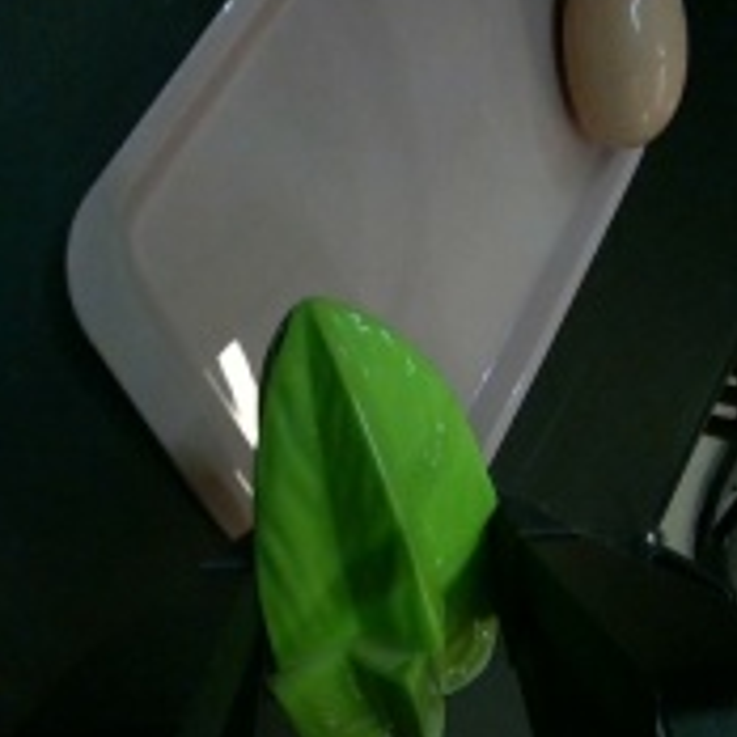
**Please determine whether the point at (531, 379) is closer to the camera than the point at (158, 6).**
No

**Please determine whether the point at (527, 124) is closer to the camera than the point at (235, 74).**
No

**Please determine whether the point at (722, 268) is closer to the camera than the point at (167, 112).**
No

**Depth estimate for the point at (578, 451), please.**
29.7 cm

